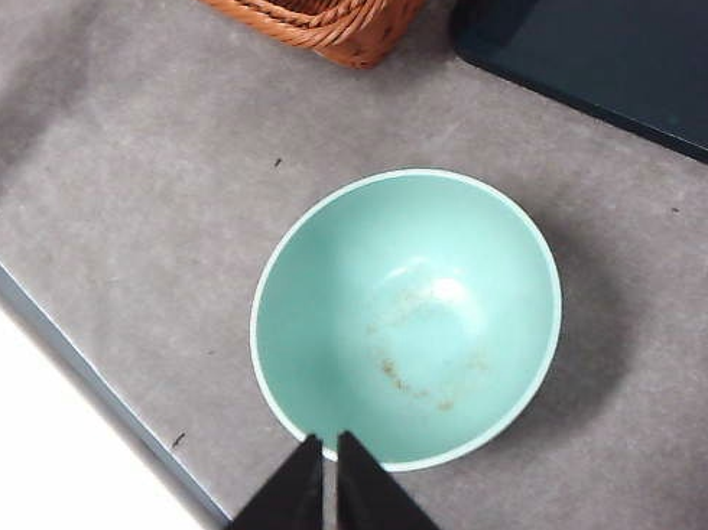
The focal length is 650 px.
Input: The bowl at (406, 314): how wide?
Output: approximately 12.1cm
Input: Measure the straight-line distance from the basket at (351, 22) to the bowl at (406, 314).
Output: approximately 13.5cm
